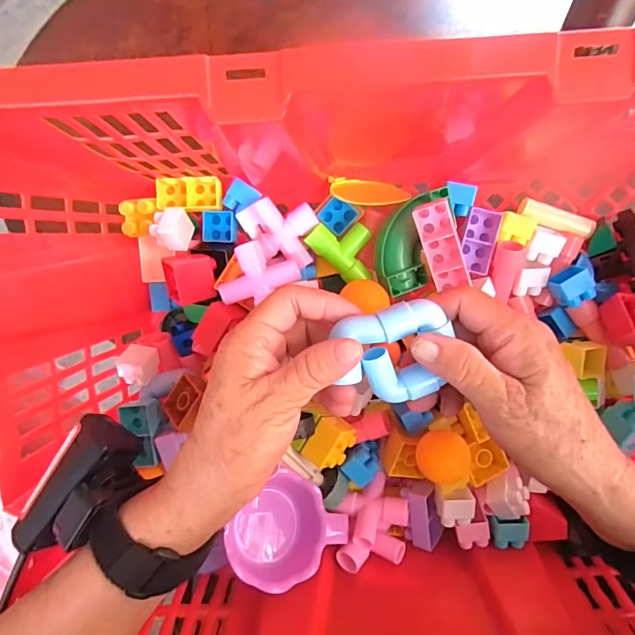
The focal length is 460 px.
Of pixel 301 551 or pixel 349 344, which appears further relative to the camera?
pixel 301 551

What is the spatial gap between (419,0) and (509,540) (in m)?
0.630

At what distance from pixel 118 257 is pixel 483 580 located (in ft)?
1.137

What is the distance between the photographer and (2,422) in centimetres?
24.9

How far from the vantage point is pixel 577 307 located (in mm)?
332

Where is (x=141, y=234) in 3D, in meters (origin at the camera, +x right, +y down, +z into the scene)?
(-0.137, -0.064, 0.354)

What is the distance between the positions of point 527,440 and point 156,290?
0.917 ft

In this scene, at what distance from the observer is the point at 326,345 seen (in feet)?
0.758

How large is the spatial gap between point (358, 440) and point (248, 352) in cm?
15.3

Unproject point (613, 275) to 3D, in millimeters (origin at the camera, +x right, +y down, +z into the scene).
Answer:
(223, -32, 343)

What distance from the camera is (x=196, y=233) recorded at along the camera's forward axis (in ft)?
1.178

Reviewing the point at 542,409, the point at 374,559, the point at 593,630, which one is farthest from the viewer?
the point at 374,559

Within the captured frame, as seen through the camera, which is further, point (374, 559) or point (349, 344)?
point (374, 559)

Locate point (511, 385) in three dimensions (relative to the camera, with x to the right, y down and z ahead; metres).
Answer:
(0.095, 0.033, 0.223)

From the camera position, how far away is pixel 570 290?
0.327 m

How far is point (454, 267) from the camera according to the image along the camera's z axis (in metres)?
0.328

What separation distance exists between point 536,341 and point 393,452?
158 millimetres

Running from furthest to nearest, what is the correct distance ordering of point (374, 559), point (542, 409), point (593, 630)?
1. point (374, 559)
2. point (593, 630)
3. point (542, 409)

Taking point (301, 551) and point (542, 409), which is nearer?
point (542, 409)

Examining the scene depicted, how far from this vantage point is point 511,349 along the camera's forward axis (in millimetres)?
228

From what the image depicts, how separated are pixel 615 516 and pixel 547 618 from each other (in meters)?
0.109

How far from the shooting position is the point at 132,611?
229mm

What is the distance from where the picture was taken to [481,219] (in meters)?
0.349
